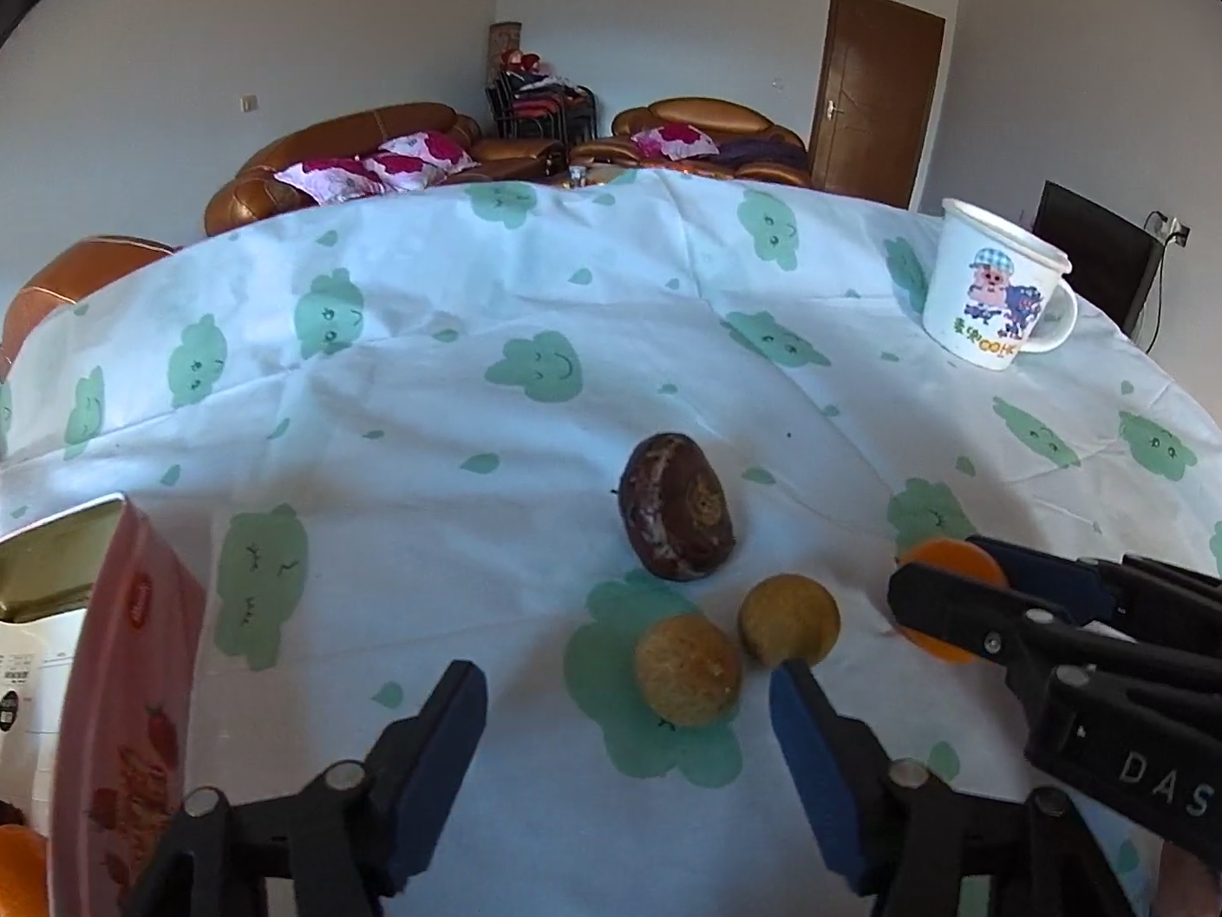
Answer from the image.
### Before I do anything, I need to know how wide the small brown fruit seen at x=688, y=671 is. Tell me briefly.
I'd put it at 2.7 centimeters.

### What's the distance to the orange seen at x=948, y=553 from the camera position? Tell me briefly.
The camera is 13.7 centimeters from the orange seen at x=948, y=553.

### Give me the range from the camera to the dark brown wrinkled fruit seen at x=674, y=510. Tell me briefly.
Roughly 14.4 centimeters.

### How far away does the small brown fruit seen at x=688, y=671 sit from the point where this was shot? Tell me briefly.
It's roughly 11.7 centimeters from the lens.

### What depth does the camera see the cartoon-printed mug seen at x=996, y=287 at? Tell me briefly.
The depth is 24.3 centimeters.

